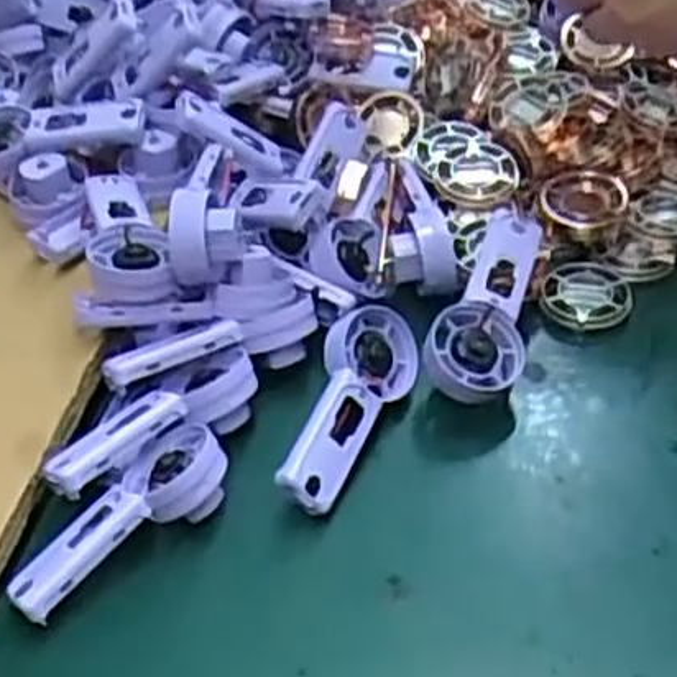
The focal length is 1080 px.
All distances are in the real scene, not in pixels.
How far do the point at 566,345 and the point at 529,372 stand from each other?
23 millimetres

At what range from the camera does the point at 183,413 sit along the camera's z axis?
0.42m

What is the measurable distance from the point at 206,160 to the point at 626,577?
25.3 cm

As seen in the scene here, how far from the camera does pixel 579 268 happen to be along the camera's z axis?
0.50 m

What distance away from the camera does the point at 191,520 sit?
40.8cm

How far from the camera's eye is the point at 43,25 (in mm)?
644

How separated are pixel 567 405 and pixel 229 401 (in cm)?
14.1

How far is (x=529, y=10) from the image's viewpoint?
630 millimetres

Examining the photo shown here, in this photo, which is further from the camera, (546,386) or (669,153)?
(669,153)

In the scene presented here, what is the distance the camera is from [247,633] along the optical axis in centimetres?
37.7

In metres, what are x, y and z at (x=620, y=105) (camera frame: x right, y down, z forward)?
(0.147, -0.121, 0.575)

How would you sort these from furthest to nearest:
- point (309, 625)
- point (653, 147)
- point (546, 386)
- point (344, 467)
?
point (653, 147) > point (546, 386) > point (344, 467) > point (309, 625)

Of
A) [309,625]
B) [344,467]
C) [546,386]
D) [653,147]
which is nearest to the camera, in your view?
[309,625]

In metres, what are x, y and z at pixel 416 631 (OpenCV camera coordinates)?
(0.027, 0.103, 0.379)

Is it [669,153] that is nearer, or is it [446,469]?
[446,469]

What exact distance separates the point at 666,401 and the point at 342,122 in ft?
0.66

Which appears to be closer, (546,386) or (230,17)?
(546,386)

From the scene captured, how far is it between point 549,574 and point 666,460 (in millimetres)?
74

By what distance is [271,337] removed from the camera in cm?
45.6

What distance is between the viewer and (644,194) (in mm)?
516

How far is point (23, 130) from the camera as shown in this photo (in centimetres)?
51.6

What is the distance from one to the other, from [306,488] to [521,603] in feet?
0.29

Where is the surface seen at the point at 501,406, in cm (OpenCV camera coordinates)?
(6.8, 2.8, 45.1)
